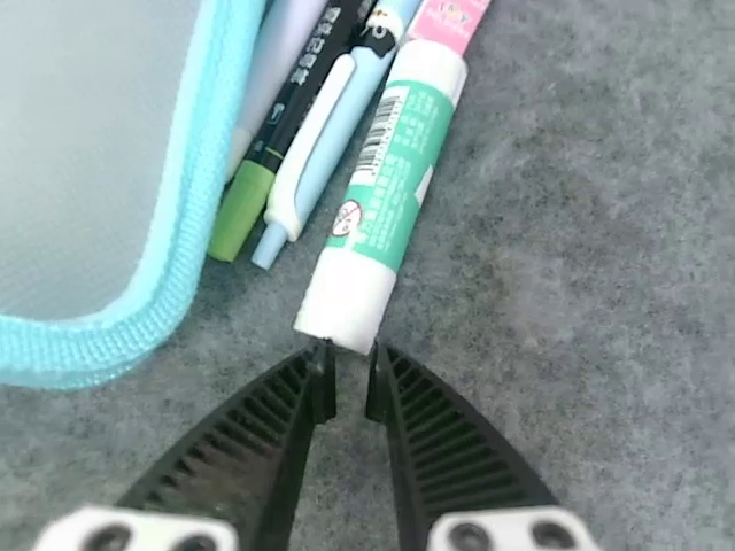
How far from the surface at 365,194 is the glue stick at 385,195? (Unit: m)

0.005

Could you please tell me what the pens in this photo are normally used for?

They are normally used for writing or drawing.

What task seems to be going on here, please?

Picking up stationery with a gripper

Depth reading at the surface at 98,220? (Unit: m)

0.128

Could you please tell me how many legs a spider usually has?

A spider usually has eight legs.

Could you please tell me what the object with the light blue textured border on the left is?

It looks like a translucent pouch or case with a light blue fabric edge.

